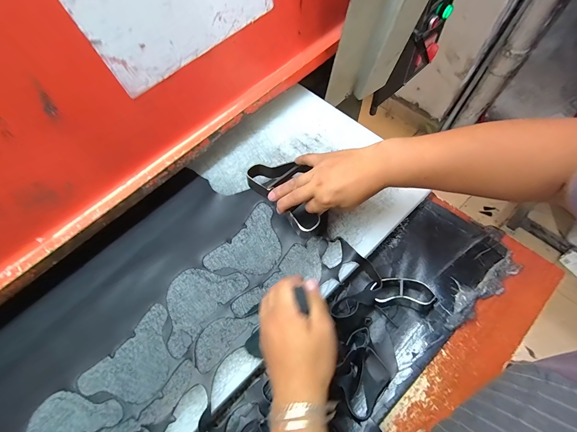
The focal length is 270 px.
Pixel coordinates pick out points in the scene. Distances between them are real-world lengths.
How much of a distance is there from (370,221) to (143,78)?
1.211 feet

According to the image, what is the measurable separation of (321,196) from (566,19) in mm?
1562

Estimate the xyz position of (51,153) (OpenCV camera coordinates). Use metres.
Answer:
(-0.279, -0.074, 0.322)

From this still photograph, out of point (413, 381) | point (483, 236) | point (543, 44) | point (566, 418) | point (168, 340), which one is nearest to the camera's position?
point (566, 418)

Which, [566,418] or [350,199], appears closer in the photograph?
[566,418]

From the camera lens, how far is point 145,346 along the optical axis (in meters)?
0.376

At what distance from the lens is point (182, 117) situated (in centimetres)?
46.2

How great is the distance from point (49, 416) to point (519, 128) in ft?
2.123

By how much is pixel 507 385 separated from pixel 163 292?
1.335 ft

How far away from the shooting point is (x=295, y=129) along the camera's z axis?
1.730 ft

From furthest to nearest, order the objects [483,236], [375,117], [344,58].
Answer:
[375,117]
[344,58]
[483,236]

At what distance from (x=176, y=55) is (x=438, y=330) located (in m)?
0.501

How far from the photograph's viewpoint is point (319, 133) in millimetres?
519

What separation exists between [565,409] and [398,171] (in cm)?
23.5

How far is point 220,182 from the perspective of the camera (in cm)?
48.4

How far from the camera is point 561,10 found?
1.108 metres

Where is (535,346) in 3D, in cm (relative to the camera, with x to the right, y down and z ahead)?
(109.0, 57.7, 120.1)

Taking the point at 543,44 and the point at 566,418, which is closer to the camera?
the point at 566,418

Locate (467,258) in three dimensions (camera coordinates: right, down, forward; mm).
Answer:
(272, 65, 415)

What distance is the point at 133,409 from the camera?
345mm

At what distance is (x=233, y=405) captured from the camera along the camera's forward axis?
0.367m

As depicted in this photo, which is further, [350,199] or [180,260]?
[180,260]

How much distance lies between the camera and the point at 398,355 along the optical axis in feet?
1.195
